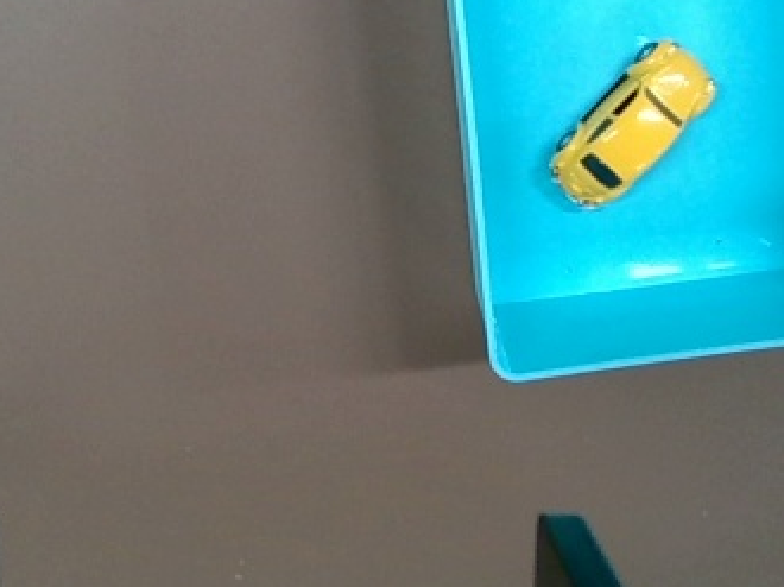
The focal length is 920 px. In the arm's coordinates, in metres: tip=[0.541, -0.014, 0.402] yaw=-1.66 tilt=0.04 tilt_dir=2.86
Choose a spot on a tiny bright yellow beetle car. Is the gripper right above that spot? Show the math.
Tiny bright yellow beetle car: at (666, 89)
Where the gripper would land: (316, 198)
Error right in the image ≈ 0.202 m
Error up in the image ≈ 0.064 m
Image right, in the arm's axes = (cos(yaw), sin(yaw)) = (cos(-1.66), sin(-1.66)) = (-0.089, -0.996)
Image up, in the arm's axes = (-sin(yaw), cos(yaw)) = (0.996, -0.089)
Move = error right × image right + error up × image up = 0.202 × (-0.089, -0.996) + 0.064 × (0.996, -0.089) = (0.046, -0.207) m
Target = tip + move = (0.541, -0.014) + (0.046, -0.207) = (0.587, -0.221) m
Length of the move = √(0.046² + (-0.207)²) = 0.212 m
Lined up (within 0.02 m)? 0.212 ≥ 0.02, so no
